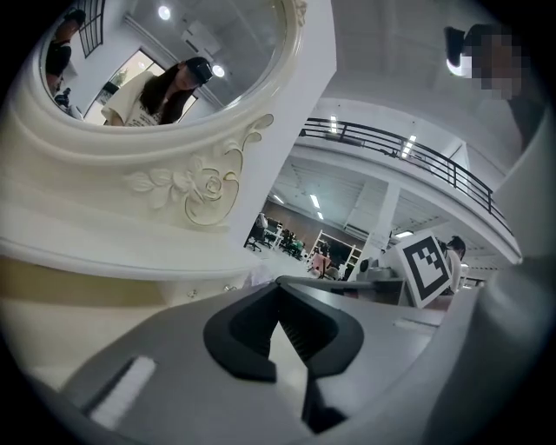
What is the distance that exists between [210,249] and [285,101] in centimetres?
46.4

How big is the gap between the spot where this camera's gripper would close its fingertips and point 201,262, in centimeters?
11.8

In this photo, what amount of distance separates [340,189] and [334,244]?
210.9 centimetres

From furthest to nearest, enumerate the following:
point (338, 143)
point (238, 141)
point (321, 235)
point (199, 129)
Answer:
1. point (321, 235)
2. point (338, 143)
3. point (238, 141)
4. point (199, 129)

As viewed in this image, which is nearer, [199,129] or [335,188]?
[199,129]

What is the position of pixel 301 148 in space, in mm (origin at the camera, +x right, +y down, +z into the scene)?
(487, -1513, 2490)

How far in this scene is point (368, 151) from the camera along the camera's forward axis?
6.290ft

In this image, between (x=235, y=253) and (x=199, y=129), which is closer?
(x=199, y=129)

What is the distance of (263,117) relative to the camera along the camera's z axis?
0.261m

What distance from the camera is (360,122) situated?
304.9 cm

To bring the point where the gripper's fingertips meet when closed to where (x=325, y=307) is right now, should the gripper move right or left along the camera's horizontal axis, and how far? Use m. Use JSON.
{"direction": "right", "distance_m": 0.019}

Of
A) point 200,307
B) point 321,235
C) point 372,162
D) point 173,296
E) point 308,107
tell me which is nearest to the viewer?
point 200,307

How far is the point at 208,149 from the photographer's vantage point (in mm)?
206

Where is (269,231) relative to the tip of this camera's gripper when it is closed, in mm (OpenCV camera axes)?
(-309, 353, 4955)

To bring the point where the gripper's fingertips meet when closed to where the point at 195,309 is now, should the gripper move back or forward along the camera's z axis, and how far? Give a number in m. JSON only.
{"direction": "back", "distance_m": 0.053}

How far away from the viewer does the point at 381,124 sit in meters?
2.739

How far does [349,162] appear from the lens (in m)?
2.071

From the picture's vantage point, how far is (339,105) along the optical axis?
10.391 feet

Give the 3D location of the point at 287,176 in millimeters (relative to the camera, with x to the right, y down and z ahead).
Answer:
(282, -1324, 3714)

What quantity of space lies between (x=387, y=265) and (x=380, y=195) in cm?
316.9

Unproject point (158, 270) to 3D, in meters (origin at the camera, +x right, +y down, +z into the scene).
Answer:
(-0.114, 0.048, 0.096)

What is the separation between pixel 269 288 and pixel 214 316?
46mm

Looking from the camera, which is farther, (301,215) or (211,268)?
(301,215)

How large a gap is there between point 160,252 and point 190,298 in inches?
3.32

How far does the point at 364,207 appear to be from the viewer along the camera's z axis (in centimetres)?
321.8

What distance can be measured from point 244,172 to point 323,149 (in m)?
2.514

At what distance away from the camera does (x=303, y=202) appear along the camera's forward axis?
14.280 feet
